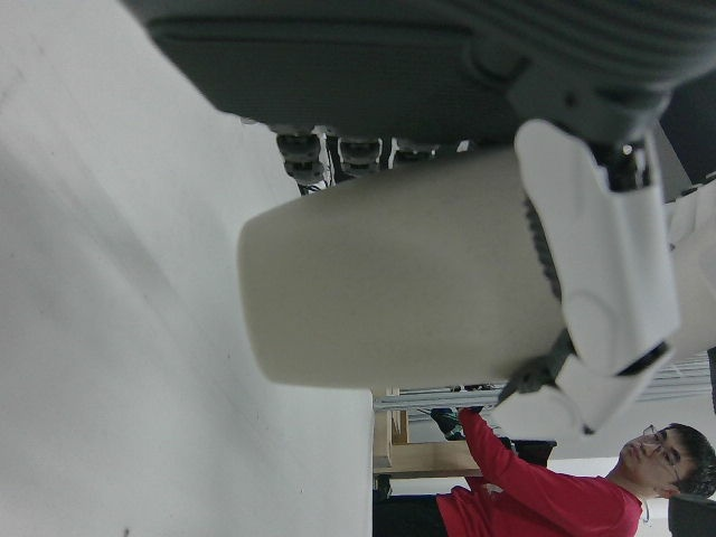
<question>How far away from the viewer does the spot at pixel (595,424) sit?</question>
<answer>Approx. 10.0cm.</answer>
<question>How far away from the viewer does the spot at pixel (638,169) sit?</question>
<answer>Approx. 7.4cm.</answer>
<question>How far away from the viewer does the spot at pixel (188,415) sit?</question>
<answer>Approx. 40.6cm.</answer>
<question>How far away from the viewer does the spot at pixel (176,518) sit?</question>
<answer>Approx. 37.7cm.</answer>
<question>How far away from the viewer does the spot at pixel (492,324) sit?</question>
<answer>Approx. 11.4cm.</answer>
